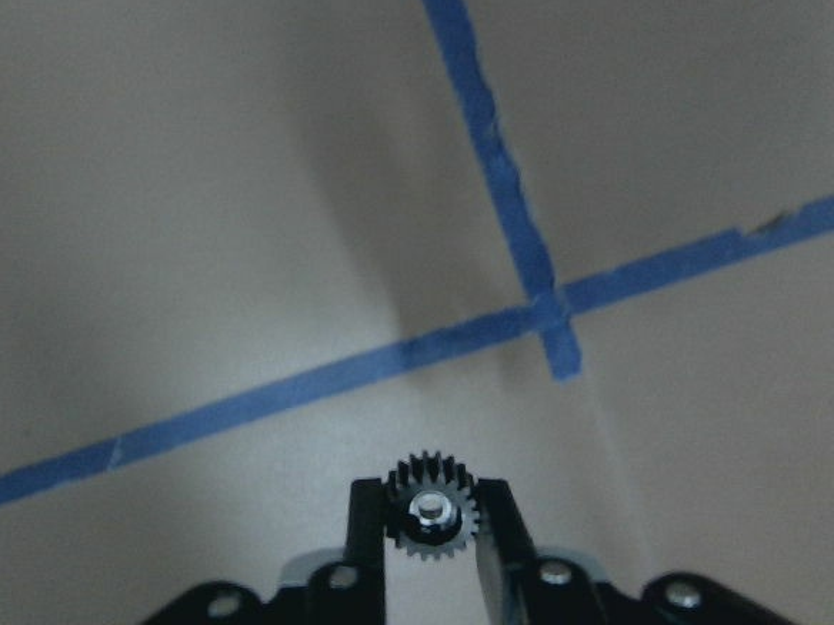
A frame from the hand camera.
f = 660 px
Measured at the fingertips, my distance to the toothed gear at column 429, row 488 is 23 mm.
